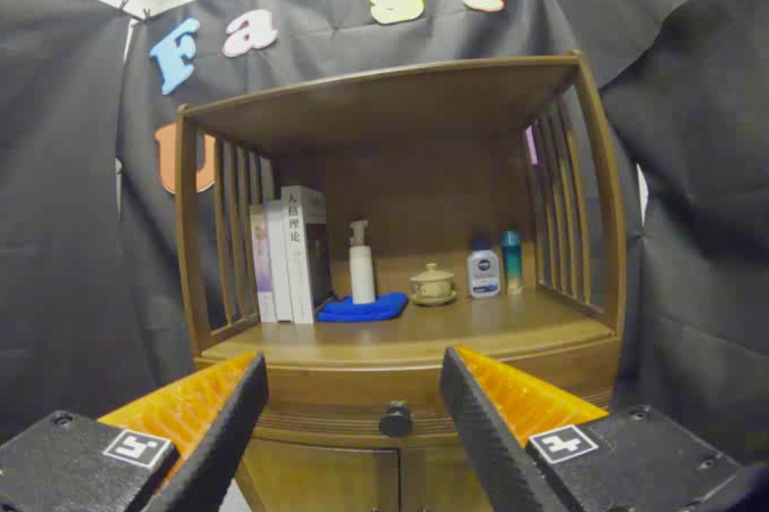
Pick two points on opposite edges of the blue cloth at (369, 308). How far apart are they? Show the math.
True span ≈ 15.6 cm
Edge pixels: (319, 314), (406, 304)
Span in pixels = √((406 − 319)² + (314 − 304)²) = 88 px
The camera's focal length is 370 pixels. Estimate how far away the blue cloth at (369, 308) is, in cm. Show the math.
Distance from the camera = focal length × true span ÷ span in pixels = 370 × 15.6 ÷ 88 = 65.6 cm
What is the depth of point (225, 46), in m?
1.19
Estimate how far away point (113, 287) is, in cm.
102.8
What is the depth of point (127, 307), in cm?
106.0
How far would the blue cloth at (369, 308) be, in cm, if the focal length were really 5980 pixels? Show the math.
Distance from the camera = focal length × true span ÷ span in pixels = 5980 × 15.6 ÷ 88 = 1060.1 cm
